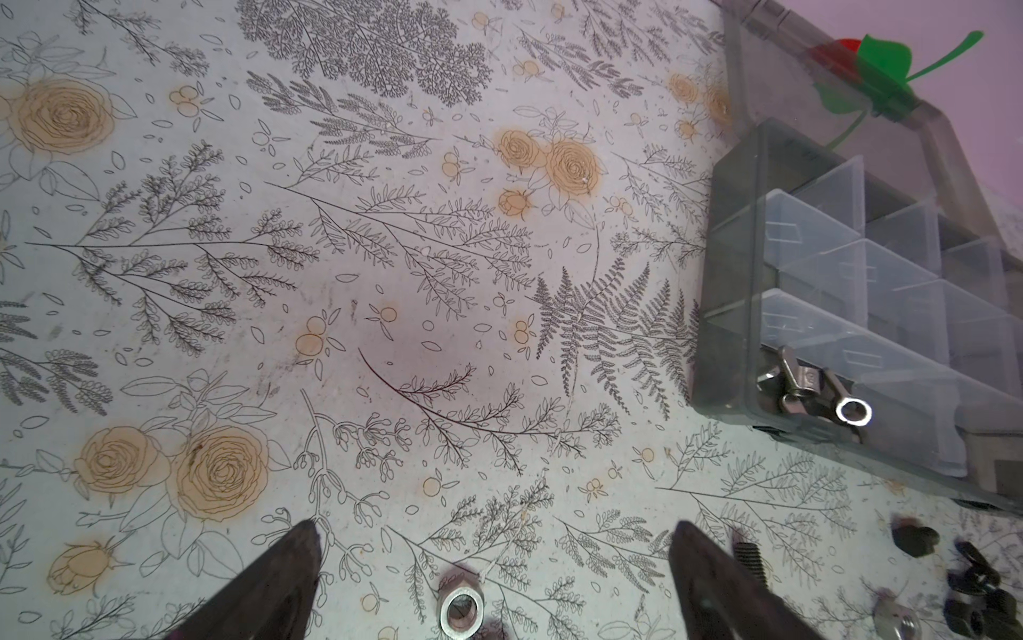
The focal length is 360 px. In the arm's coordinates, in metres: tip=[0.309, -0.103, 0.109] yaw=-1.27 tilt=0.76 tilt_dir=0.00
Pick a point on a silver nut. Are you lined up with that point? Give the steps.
Silver nut: pixel (461, 606)
Where the gripper would land, going straight down: (440, 489)
Gap right in the picture ≈ 0.013 m
Gap up in the picture ≈ -0.052 m
Picture right, in the arm's axes = (cos(yaw), sin(yaw)) = (cos(-1.27), sin(-1.27)) = (0.296, -0.955)
Picture up, in the arm's axes = (-sin(yaw), cos(yaw)) = (0.955, 0.296)
Move = gap right · picture right + gap up · picture up = 0.013 · (0.296, -0.955) + (-0.052) · (0.955, 0.296) = (-0.046, -0.028) m
New position = tip + move = (0.309, -0.103) + (-0.046, -0.028) = (0.263, -0.131) m
Length of the move = √((-0.046)² + (-0.028)²) = 0.054 m
Lined up (within 0.02 m)? 0.054 ≥ 0.02, so no
